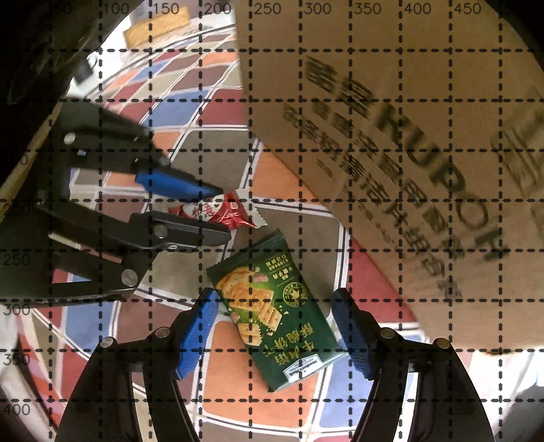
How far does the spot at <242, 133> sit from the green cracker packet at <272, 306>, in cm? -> approx. 15.5 centimeters
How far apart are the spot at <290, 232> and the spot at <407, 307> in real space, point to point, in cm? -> approx. 10.6 centimeters
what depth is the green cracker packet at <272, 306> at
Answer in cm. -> approx. 12.1 centimeters
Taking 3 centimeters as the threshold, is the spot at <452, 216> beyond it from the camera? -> yes
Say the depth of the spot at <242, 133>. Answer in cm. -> approx. 18.2 centimeters
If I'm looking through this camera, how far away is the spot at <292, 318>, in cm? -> approx. 11.8 centimeters
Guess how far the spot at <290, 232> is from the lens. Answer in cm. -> approx. 14.8 centimeters
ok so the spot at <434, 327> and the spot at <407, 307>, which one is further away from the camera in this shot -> the spot at <407, 307>
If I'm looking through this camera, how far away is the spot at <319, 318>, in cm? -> approx. 11.8 centimeters
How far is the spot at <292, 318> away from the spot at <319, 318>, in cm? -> approx. 1.7 centimeters
